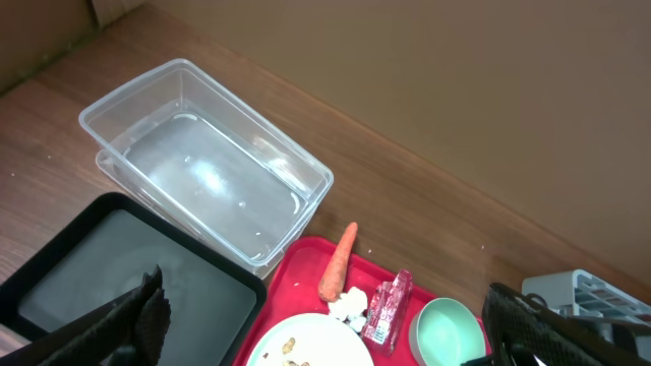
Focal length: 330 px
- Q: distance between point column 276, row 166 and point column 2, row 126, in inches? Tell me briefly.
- Straight line: 16.1 inches.
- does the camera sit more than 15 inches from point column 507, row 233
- yep
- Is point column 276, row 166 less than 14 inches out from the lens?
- nope
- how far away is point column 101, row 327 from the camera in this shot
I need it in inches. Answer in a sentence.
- It's about 2.7 inches away.
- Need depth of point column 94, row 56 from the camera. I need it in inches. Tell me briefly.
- Around 23.3 inches.
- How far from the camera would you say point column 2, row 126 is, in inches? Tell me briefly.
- Approximately 19.2 inches.
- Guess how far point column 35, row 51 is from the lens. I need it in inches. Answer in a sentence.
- That's 21.0 inches.
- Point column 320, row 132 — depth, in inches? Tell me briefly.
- About 26.3 inches from the camera.
